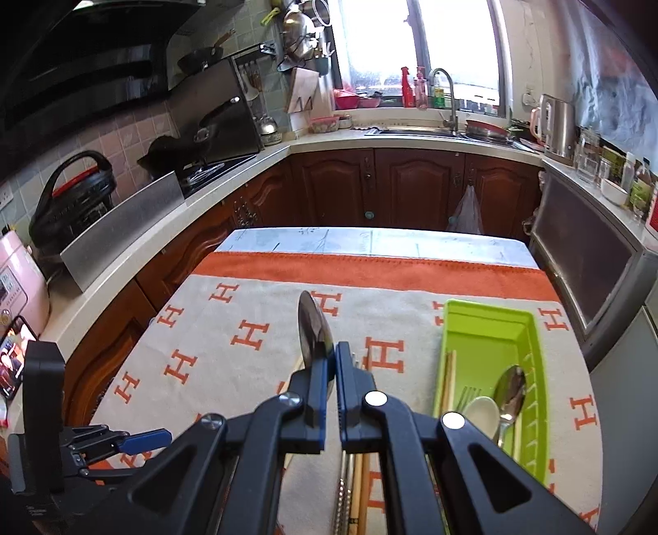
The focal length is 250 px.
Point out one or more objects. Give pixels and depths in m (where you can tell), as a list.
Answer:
- metal spoon (510, 391): 0.183 m
- fork (467, 397): 0.213 m
- sink (436, 132)
- white spoon (483, 412): 0.175 m
- tray (531, 329): 0.217 m
- grey appliance (584, 264)

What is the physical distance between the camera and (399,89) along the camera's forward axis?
111.6 cm

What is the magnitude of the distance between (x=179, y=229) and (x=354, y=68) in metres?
1.438

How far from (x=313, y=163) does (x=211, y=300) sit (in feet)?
2.617

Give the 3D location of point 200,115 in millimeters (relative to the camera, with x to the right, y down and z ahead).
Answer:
(-561, -729, 798)

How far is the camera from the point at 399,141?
0.817 m

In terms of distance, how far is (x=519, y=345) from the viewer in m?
0.235

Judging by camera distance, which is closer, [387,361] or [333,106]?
[387,361]

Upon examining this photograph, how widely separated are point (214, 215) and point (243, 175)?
166 millimetres

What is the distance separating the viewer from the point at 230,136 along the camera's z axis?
82.9cm

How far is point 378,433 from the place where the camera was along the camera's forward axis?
2.66 inches

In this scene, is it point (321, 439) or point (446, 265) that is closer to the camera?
point (321, 439)

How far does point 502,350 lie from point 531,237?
38.22 inches

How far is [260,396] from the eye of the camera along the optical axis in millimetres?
249

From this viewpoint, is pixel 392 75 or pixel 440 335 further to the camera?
pixel 392 75

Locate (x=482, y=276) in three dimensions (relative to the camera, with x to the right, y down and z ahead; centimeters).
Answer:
(24.2, -1.2, 34.6)

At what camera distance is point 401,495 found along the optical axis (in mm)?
40

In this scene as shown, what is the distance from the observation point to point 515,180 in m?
0.757
